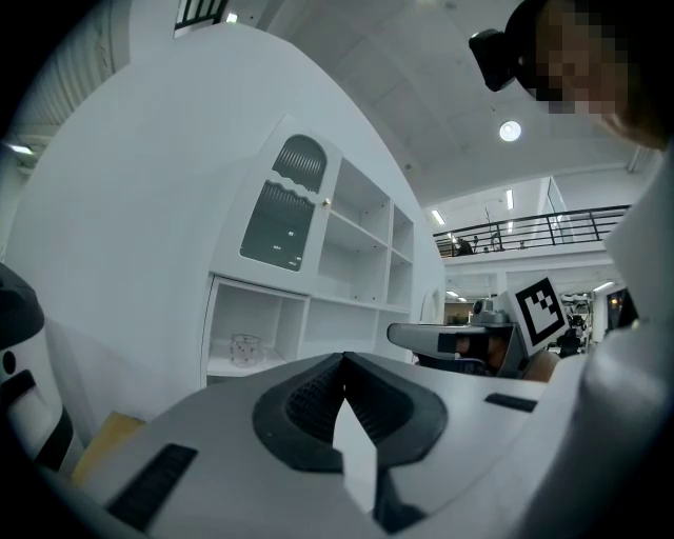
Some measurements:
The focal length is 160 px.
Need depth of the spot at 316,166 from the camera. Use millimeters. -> Roughly 533 millimeters
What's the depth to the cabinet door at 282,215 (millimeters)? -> Roughly 450 millimeters
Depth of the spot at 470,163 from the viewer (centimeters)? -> Roughly 321.2 centimeters
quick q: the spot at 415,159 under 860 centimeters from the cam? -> Yes
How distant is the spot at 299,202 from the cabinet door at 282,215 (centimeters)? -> Roughly 7.7 centimeters
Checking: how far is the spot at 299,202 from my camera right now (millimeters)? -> Roughly 486 millimeters
